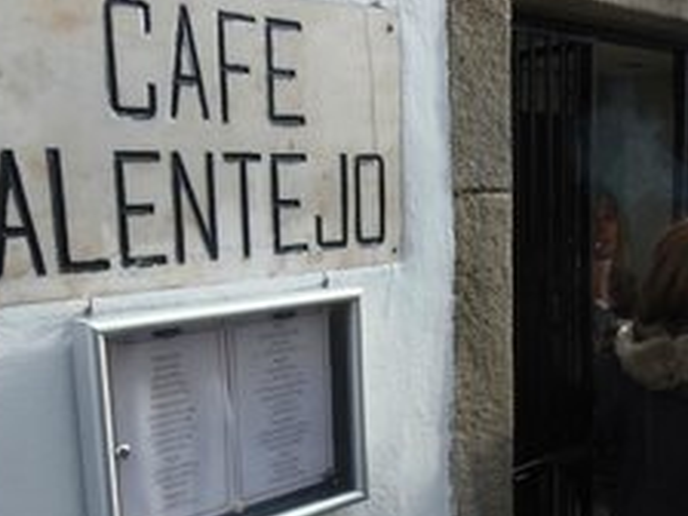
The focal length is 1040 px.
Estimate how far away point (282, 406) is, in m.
2.00
